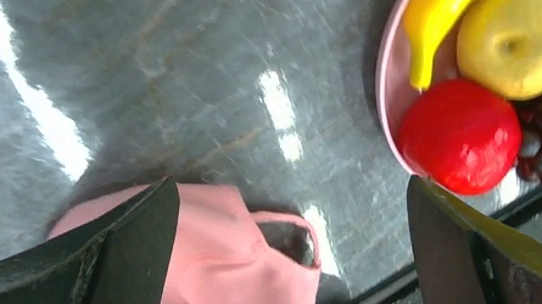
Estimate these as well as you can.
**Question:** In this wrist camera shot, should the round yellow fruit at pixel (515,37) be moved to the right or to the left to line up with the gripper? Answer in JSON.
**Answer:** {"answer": "left"}

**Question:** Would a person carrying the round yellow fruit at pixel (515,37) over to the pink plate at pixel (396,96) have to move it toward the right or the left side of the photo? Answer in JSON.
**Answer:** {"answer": "left"}

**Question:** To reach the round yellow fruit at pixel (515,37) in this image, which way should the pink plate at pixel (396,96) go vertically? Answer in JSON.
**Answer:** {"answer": "up"}

